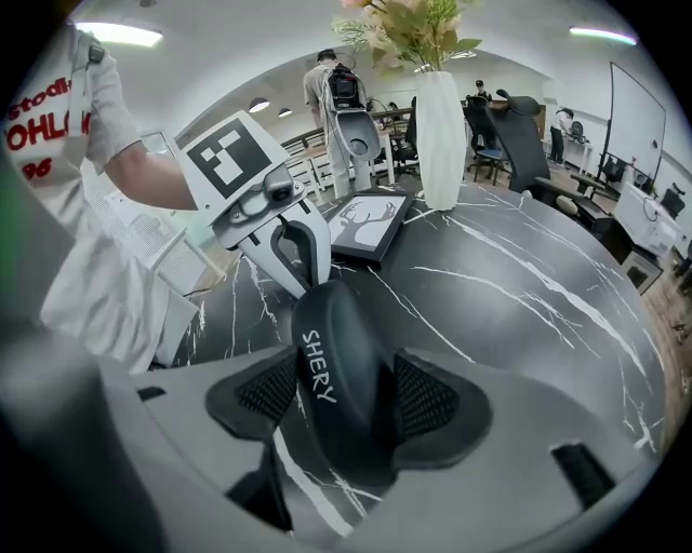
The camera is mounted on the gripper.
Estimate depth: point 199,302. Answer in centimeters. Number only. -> 27.7
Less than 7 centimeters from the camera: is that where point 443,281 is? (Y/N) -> N
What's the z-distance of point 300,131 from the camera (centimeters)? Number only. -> 279.1
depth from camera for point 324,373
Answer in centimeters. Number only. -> 8.4
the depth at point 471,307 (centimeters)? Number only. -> 13.7
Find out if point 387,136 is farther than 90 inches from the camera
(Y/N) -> N
